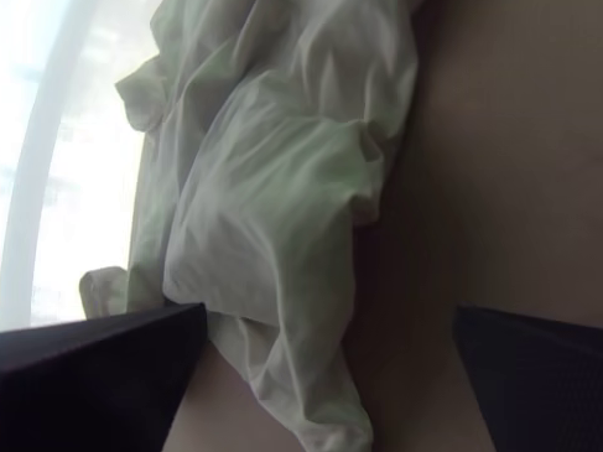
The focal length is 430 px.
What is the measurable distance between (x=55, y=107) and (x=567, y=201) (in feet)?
2.442

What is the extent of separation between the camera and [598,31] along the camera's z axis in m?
0.118

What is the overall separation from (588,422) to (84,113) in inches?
30.38

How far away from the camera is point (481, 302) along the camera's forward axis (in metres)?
0.148

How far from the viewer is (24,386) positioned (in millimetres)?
47

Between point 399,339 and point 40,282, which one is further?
point 40,282

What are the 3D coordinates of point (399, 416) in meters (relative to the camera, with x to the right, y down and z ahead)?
(0.041, 0.082, 0.167)

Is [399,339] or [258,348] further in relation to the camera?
[258,348]

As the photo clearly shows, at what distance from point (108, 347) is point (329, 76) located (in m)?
0.182

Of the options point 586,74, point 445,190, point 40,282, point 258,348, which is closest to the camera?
point 586,74

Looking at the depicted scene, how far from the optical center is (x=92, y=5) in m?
0.676

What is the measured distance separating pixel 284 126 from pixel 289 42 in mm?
94

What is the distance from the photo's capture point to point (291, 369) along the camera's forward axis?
6.33 inches

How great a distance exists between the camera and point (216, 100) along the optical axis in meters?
0.303

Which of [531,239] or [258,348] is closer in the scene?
[531,239]

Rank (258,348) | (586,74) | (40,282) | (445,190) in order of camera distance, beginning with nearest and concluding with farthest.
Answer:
(586,74) < (445,190) < (258,348) < (40,282)

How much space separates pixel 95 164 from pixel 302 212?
61.6 centimetres

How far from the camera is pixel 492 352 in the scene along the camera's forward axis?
0.285ft

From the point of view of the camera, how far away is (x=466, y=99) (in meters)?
0.166

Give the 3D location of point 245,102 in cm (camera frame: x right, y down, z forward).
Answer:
(-3.4, -7.3, 24.4)

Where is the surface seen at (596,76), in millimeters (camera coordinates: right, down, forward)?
(105, -53, 119)

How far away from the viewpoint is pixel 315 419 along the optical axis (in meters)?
0.166

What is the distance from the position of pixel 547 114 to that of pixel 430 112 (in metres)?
0.058
